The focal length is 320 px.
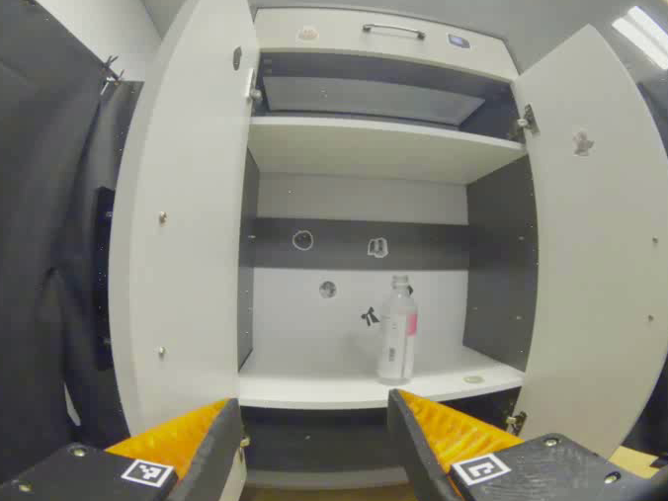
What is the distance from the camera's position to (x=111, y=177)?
0.830 m

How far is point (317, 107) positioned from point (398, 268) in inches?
18.33

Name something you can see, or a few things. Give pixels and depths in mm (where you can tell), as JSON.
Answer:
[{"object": "clear bottle", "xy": [397, 329]}, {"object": "white cabinet", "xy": [363, 388], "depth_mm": 466}]

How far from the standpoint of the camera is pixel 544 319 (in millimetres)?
429

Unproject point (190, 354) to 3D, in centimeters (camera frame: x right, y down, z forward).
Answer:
(-12.2, 10.3, 23.9)

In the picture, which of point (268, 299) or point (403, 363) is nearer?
point (403, 363)

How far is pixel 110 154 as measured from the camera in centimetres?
84.4

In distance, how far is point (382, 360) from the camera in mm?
489

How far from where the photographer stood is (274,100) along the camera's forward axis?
63.2 centimetres

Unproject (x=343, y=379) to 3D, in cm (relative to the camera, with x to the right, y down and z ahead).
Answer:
(2.1, 25.4, 50.6)

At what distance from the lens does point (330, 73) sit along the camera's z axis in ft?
1.718

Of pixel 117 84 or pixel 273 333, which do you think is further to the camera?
pixel 117 84

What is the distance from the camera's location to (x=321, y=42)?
448 mm

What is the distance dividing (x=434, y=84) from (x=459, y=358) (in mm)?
653

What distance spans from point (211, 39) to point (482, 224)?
0.652 metres

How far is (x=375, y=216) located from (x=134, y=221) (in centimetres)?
59.8

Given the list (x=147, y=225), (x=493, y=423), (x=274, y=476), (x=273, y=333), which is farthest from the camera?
(x=273, y=333)

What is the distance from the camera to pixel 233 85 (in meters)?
0.323
